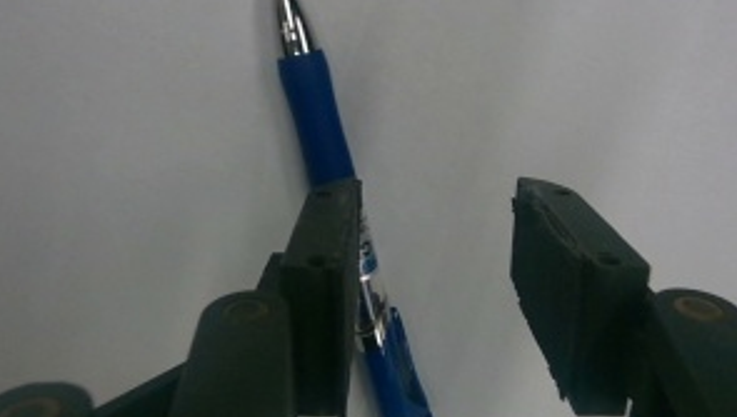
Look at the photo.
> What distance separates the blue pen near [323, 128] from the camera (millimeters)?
about 133 mm
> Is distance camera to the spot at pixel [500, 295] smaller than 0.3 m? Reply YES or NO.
YES
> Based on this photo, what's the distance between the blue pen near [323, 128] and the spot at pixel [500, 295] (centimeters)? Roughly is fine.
about 8 cm
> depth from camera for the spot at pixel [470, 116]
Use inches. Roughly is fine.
about 6 in
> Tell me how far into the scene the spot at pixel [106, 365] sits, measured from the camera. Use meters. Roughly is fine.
about 0.15 m
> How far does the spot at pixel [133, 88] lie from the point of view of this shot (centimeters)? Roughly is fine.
about 13 cm
